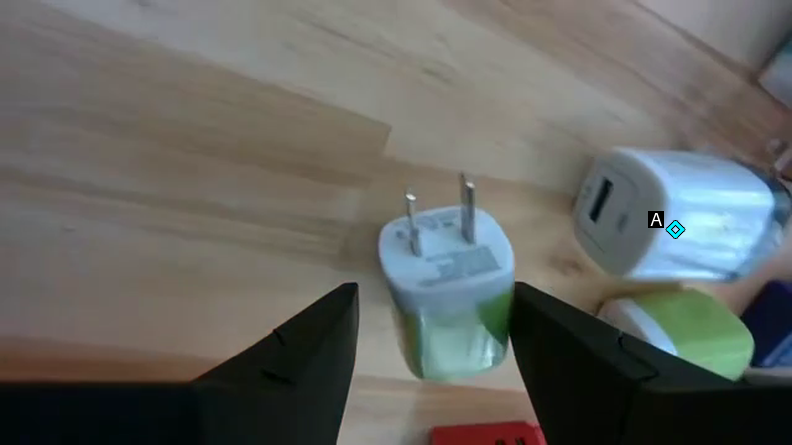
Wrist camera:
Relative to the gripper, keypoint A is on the right.
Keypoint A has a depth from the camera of 9 cm.
